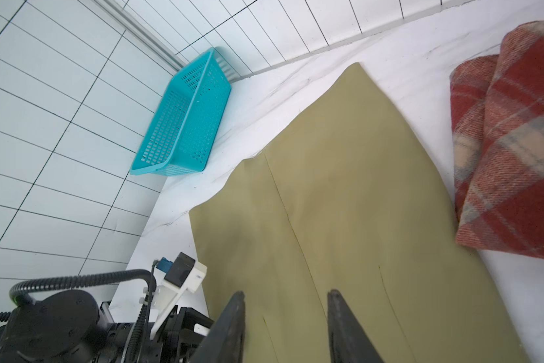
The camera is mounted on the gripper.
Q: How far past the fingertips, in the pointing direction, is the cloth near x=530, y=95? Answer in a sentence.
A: The approach-axis offset between the TCP and the cloth near x=530, y=95 is 15.5 cm.
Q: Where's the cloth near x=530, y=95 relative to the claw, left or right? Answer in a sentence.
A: For alignment with the cloth near x=530, y=95, the direction of travel is right.
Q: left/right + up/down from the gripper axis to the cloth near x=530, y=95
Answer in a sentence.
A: Move the gripper 22.8 cm to the right and 5.9 cm up.
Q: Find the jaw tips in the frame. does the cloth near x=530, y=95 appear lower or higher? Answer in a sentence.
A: The cloth near x=530, y=95 is higher in the frame.
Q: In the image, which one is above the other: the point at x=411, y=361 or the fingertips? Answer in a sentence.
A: The fingertips appear above the point at x=411, y=361 in the image.
